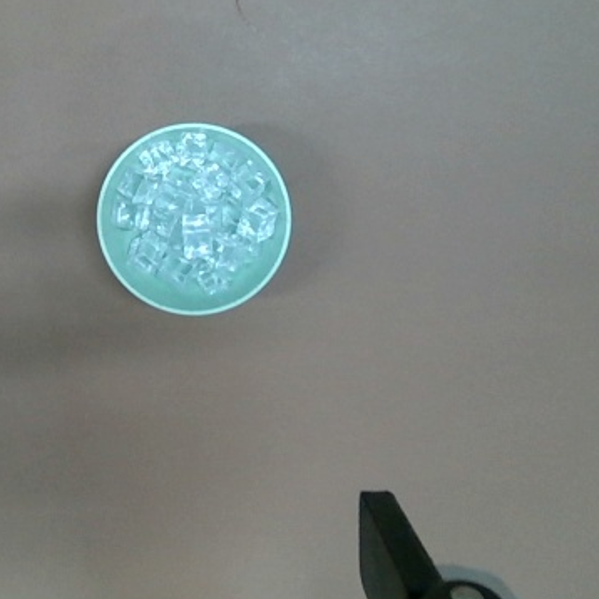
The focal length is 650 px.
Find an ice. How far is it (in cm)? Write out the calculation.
Position in the image: (193, 221)
Edges: (197, 203), (197, 256)
Span in pixels = 256 − 203 = 53 px
Actual span ≈ 3.9 cm
Distance from the camera = focal length × actual span / span in pixels = 650 × 3.9 / 53 = 47.8 cm
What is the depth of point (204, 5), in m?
0.461
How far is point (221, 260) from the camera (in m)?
0.473
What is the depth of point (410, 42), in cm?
46.5
